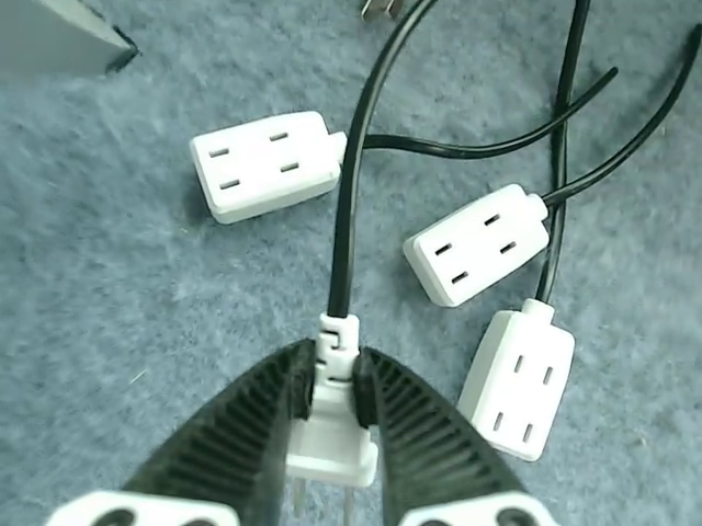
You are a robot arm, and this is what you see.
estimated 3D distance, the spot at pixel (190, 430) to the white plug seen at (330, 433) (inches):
1.5
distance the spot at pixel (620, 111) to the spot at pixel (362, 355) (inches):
7.0
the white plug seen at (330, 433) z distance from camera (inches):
4.6
